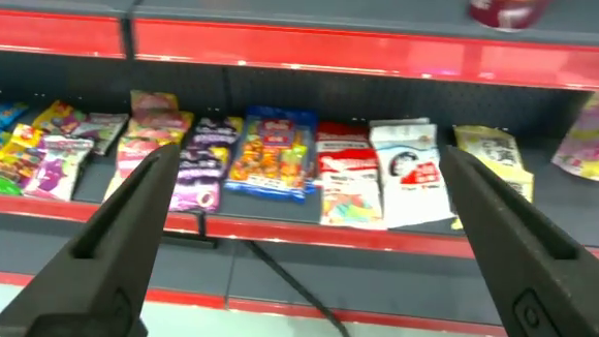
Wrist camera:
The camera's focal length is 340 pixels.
Q1. Estimate, in the real 3D scene, the distance from pixel (211, 112) to pixel (441, 250). Report lengths in mm. No need to be exact.
A1. 594

Q2. Determine the additional camera distance of pixel (275, 264) over pixel (556, 311). Report lengths in mm. No need to be exact.
A2. 924

Q3. I need to know: is pixel (211, 112) over 1600 mm from the camera?
A3. no

